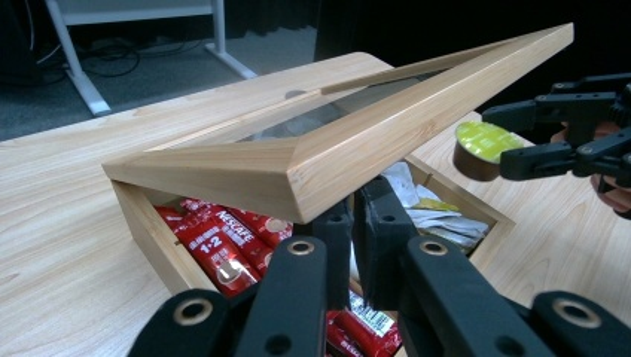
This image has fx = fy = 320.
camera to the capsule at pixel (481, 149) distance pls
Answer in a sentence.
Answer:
The capsule at pixel (481, 149) has a depth from the camera of 23.9 centimetres.
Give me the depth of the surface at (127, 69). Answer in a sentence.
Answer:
Along the camera's viewing axis, the surface at (127, 69) is 171.5 centimetres out.
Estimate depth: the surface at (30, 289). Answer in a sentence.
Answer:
The surface at (30, 289) sits 24.1 centimetres from the camera.
